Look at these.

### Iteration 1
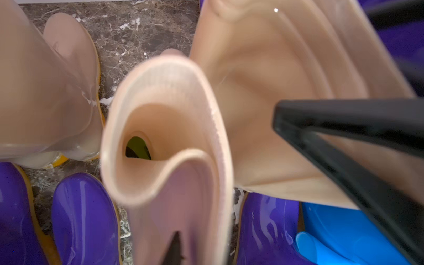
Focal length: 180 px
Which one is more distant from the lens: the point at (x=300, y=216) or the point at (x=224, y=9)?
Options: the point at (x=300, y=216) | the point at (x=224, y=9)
the point at (x=300, y=216)
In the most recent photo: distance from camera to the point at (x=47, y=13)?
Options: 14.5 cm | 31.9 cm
31.9 cm
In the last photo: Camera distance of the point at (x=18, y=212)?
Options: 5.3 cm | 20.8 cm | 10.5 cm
20.8 cm

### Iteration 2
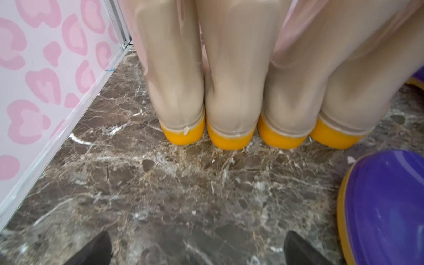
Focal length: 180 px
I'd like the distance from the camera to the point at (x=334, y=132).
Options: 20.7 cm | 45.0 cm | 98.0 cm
20.7 cm
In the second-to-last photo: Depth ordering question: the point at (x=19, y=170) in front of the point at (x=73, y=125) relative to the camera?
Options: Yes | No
No
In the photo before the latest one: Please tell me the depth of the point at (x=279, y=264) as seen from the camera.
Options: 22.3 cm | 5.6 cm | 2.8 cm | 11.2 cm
22.3 cm
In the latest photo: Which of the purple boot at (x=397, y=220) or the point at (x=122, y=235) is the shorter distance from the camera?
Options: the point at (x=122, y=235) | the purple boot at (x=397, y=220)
the purple boot at (x=397, y=220)
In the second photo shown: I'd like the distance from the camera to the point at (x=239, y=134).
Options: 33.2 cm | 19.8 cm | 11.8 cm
19.8 cm
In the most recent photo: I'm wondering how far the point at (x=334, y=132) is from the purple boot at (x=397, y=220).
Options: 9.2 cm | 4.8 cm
9.2 cm
